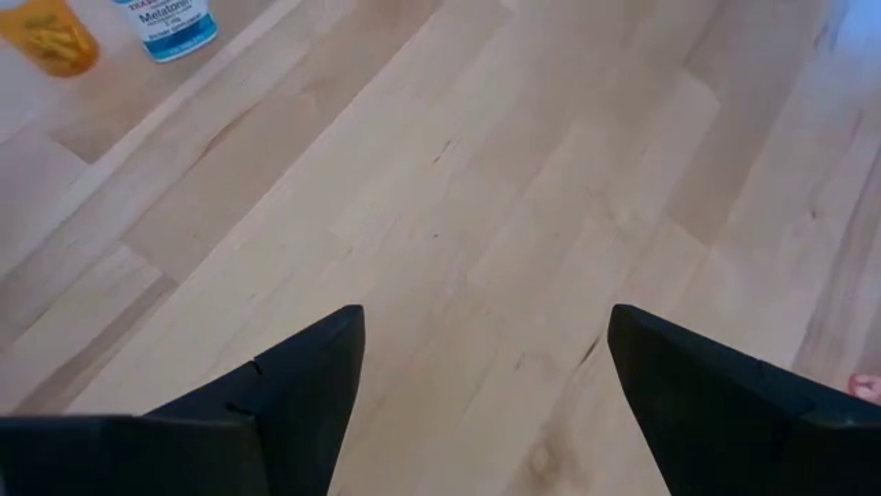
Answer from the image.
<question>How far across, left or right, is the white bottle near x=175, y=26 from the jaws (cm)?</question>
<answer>Left: 18.5 cm.</answer>
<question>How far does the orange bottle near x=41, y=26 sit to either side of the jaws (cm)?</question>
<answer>Left: 24.5 cm.</answer>
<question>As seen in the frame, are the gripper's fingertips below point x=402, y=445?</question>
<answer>No.</answer>
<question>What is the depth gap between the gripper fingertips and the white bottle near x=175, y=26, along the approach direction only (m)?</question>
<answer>0.219 m.</answer>
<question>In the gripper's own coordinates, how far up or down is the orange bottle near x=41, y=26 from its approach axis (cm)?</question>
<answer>Up: 9.1 cm.</answer>
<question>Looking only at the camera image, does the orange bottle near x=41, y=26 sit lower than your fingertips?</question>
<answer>No.</answer>
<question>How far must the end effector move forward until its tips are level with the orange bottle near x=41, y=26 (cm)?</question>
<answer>18.8 cm.</answer>
